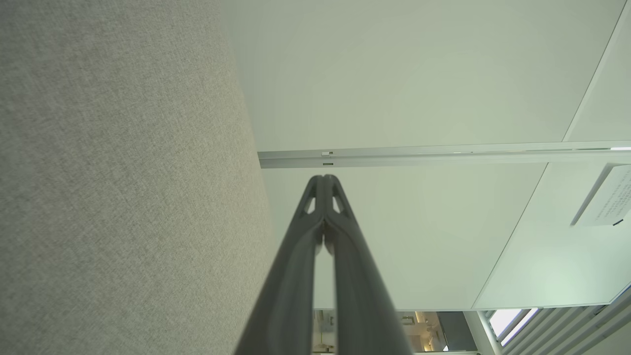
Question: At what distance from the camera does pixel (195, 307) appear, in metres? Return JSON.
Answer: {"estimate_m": 0.235}

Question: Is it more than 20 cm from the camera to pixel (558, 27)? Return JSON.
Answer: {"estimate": true}

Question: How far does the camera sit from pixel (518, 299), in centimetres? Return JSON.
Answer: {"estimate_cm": 115.7}

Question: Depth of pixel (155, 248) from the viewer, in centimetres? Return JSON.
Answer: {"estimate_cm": 18.8}

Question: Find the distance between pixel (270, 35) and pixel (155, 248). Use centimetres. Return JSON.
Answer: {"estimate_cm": 57.9}

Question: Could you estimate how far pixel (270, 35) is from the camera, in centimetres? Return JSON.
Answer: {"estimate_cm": 60.4}

